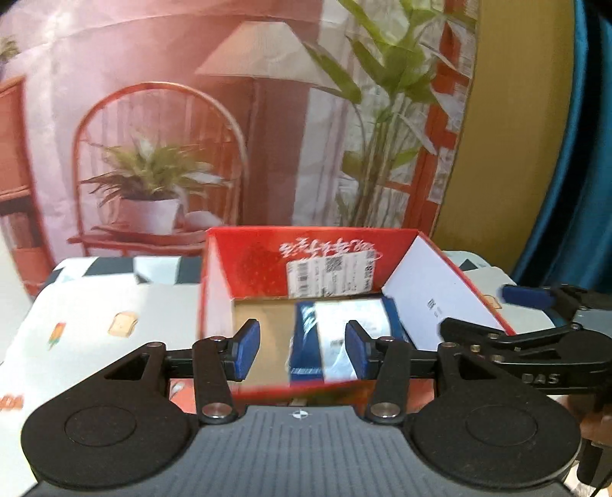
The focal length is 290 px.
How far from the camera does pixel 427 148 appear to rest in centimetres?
60.5

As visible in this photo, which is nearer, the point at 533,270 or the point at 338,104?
the point at 338,104

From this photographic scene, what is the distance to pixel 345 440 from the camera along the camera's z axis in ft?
0.160

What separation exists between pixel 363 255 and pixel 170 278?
1.050 ft

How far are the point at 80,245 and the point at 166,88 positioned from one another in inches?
18.30

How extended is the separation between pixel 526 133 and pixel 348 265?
1.982 ft

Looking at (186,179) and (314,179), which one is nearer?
(186,179)

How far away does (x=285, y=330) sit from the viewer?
0.373 m

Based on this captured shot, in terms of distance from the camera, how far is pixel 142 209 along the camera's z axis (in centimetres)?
57.2

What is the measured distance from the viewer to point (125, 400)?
0.177 feet

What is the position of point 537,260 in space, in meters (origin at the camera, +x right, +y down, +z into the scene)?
(0.641, 0.016, 0.567)

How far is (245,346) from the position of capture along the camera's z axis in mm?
108

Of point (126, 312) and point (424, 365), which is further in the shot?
point (126, 312)

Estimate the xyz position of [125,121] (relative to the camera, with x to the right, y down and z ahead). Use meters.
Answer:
(-0.370, -0.281, 0.460)

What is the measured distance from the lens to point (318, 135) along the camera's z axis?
1.841ft

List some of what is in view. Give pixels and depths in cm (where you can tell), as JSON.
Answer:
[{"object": "red box", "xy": [264, 260], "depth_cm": 37.5}, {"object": "blue packet", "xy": [346, 325]}, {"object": "patterned tablecloth", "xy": [88, 306], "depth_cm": 35.0}]

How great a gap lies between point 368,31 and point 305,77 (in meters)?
0.176

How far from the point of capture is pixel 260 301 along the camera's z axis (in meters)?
0.405
